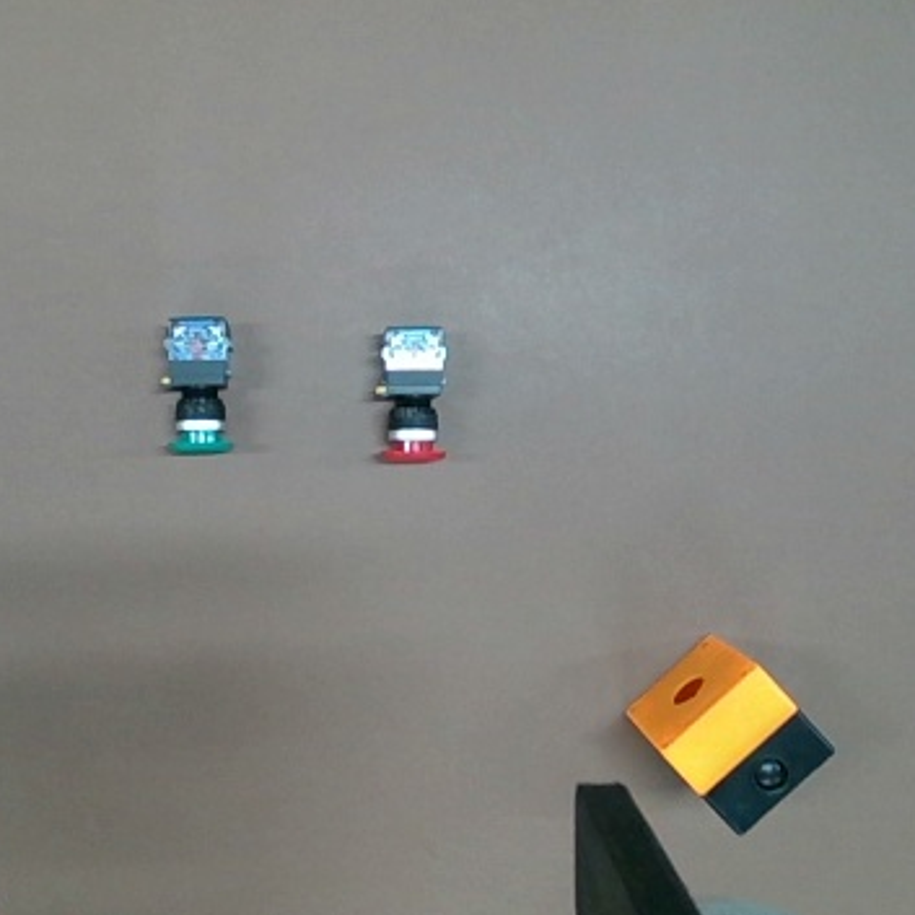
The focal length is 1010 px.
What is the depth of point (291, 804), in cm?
61.8
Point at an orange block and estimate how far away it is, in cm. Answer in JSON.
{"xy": [714, 708], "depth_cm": 53.8}
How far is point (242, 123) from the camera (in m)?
0.597
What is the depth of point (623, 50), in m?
0.595
